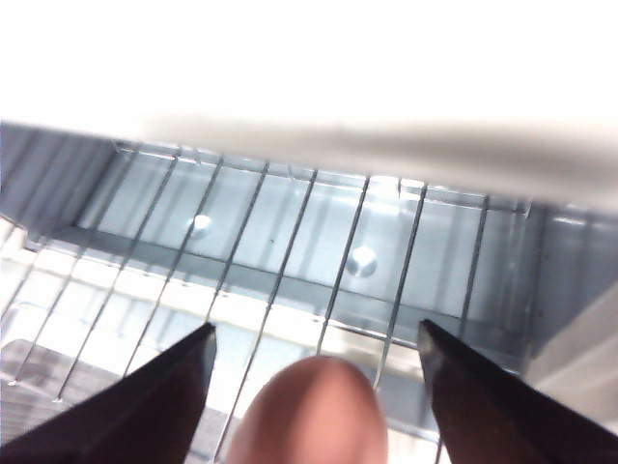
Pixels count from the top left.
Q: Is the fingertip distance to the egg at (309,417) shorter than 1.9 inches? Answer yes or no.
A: Yes.
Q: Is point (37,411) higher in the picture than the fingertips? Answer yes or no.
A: No.
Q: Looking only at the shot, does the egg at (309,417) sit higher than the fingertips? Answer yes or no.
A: No.
